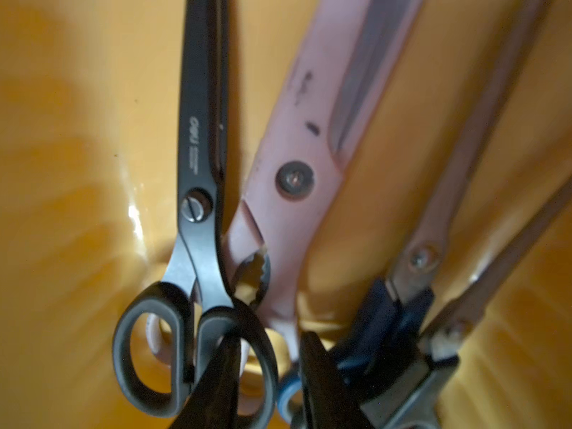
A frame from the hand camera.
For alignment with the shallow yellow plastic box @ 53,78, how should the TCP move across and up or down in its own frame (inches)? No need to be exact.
Move 2 in to the left and 4 in up.

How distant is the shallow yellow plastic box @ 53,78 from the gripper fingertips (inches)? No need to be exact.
Something like 4 in.

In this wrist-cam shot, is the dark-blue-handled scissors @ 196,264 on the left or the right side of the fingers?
Easy: left.

